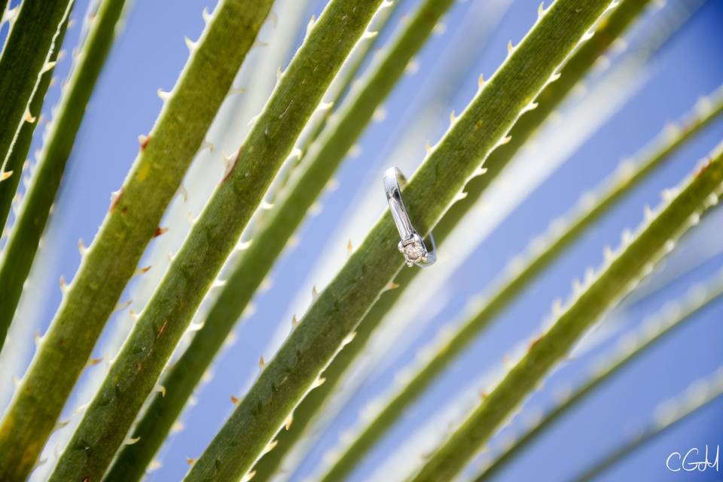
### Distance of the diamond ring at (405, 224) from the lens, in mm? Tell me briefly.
The depth of the diamond ring at (405, 224) is 142 millimetres.

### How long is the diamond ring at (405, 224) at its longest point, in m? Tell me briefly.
Measured along its longest side, the diamond ring at (405, 224) is about 0.021 metres.

